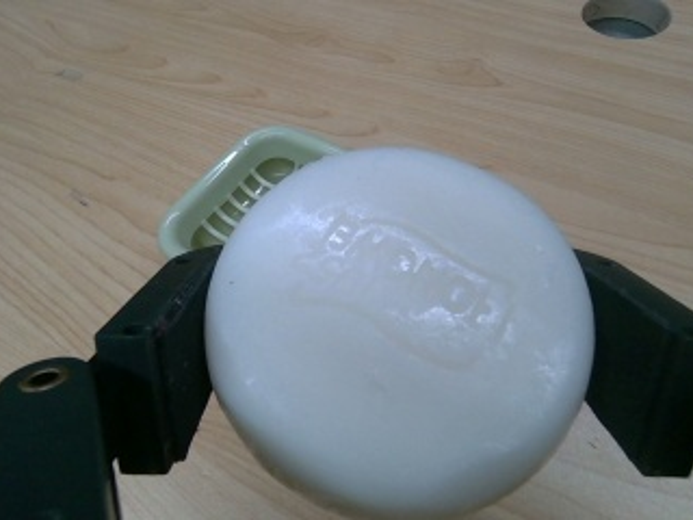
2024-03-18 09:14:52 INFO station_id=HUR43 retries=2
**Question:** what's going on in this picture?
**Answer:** a dark gripper is holding a round white bar of soap above a light wood-grain surface, with a pale green slatted soap dish behind it.

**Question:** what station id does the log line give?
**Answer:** HUR43

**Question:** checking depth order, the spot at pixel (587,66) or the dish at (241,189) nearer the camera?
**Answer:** The dish at (241,189)

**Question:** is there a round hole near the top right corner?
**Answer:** yes, there is

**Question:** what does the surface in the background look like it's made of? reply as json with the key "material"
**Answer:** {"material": "wood or wood-effect laminate"}

